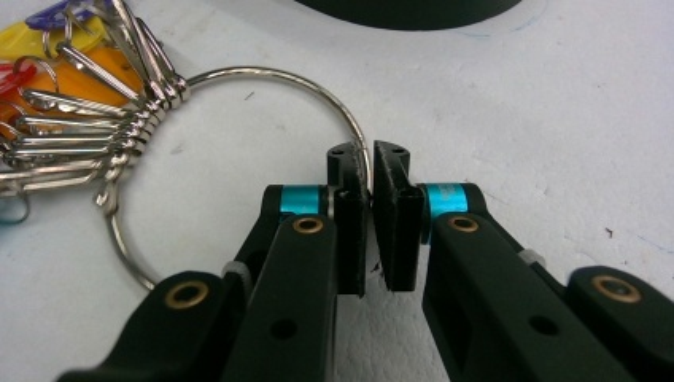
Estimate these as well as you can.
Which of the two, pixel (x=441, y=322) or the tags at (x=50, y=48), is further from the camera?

Farther: the tags at (x=50, y=48)

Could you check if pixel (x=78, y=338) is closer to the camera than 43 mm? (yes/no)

No.

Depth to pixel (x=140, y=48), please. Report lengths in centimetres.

The camera is 11.5 cm from pixel (x=140, y=48).

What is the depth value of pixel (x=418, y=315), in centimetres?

Approximately 9.5 cm.

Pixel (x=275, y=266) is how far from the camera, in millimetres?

Looks like 60 mm.

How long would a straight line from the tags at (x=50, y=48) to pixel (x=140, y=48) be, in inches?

~1.3 in

